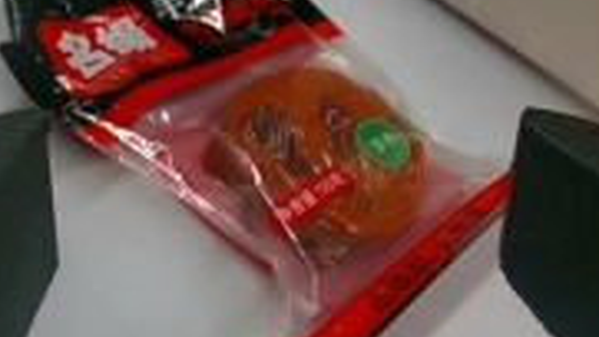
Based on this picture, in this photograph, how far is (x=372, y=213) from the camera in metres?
0.194

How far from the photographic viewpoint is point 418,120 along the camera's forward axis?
9.95 inches

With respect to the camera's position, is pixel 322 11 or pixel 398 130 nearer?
pixel 398 130

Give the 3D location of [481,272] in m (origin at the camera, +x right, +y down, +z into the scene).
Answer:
(0.054, 0.031, 0.219)

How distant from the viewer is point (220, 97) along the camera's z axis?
0.673 feet

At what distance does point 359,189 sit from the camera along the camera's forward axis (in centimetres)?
19.5

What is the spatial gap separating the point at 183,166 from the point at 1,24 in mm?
83

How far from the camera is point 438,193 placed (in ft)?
0.692

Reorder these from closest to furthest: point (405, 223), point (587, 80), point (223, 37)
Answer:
point (405, 223) → point (223, 37) → point (587, 80)

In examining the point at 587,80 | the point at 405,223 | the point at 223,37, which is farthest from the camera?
the point at 587,80

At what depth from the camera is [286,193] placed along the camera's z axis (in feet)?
0.610

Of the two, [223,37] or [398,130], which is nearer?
[398,130]

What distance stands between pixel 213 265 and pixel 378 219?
46mm

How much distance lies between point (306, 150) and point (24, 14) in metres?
0.089

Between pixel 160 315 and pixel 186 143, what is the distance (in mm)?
48

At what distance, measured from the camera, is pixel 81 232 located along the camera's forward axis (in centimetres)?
18.5

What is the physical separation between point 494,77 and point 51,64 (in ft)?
0.546

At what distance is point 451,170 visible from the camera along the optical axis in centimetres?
21.7

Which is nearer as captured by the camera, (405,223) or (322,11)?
(405,223)

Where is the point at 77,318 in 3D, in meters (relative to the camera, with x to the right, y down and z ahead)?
(-0.054, 0.037, 0.170)

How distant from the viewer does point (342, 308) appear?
0.176 meters

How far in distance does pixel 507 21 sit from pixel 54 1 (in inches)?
6.56

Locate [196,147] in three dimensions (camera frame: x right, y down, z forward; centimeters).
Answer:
(-2.8, -0.6, 19.5)
